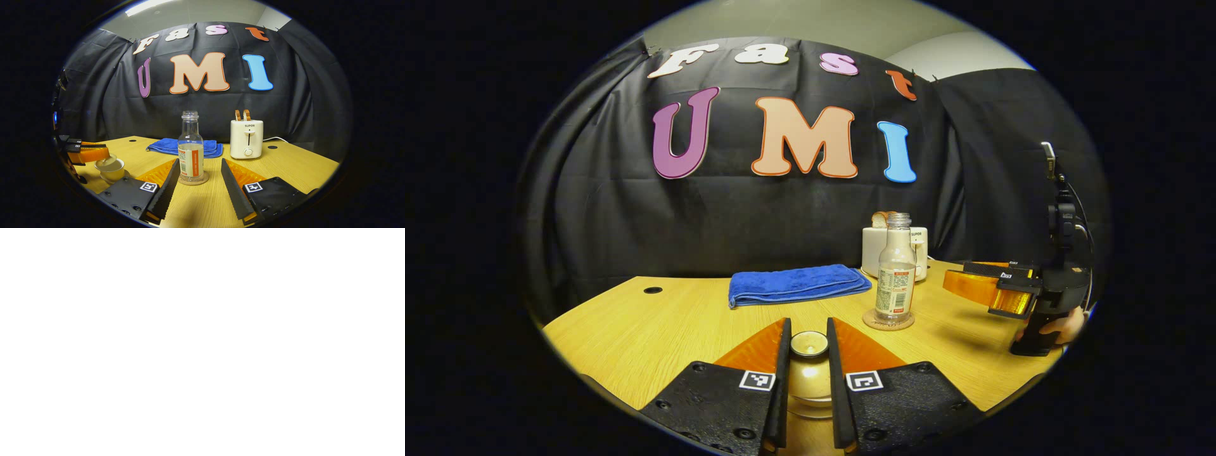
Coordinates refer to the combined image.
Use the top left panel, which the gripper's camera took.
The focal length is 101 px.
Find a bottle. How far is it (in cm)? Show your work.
Position in the image: (190, 148)
Edges: (177, 147), (203, 145)
Size in the image = sqrt((203 - 177)^2 + (147 - 145)^2) = 26 px
Real size: about 5.8 cm
Distance from the camera = focal length * real size / size in the image = 101 * 5.8 / 26 = 22.5 cm
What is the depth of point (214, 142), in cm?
55.3
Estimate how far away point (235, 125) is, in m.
0.369
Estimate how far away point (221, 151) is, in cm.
45.4
